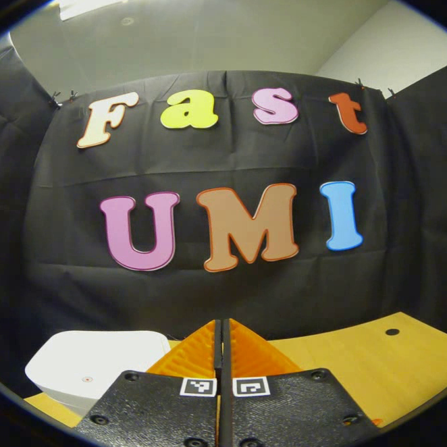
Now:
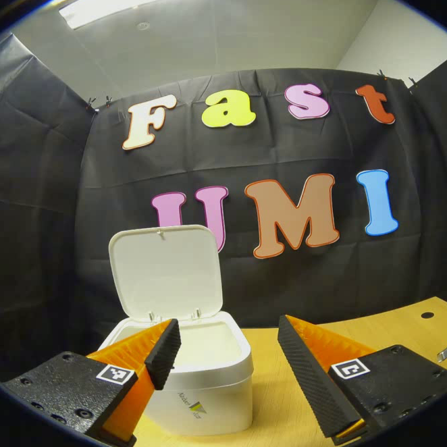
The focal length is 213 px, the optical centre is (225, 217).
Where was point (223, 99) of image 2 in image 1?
[186, 99]
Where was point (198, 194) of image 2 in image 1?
[148, 199]
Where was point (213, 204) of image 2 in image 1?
[162, 211]
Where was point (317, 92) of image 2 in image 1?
[287, 97]
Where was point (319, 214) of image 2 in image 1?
[277, 226]
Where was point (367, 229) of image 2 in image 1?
[329, 243]
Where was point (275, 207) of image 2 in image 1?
[228, 218]
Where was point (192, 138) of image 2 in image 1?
[148, 139]
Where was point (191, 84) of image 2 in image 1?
[157, 82]
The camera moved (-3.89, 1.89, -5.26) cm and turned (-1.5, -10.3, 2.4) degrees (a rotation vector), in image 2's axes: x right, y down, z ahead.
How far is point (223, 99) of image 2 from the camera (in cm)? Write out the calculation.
Same point in image 1: (186, 99)
Lens distortion: too large to triangulate
Depth by eye ≈ 80.8 cm
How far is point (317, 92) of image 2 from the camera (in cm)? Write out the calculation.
Same point in image 1: (287, 97)
Lens distortion: too large to triangulate
Depth by eye ≈ 71.5 cm
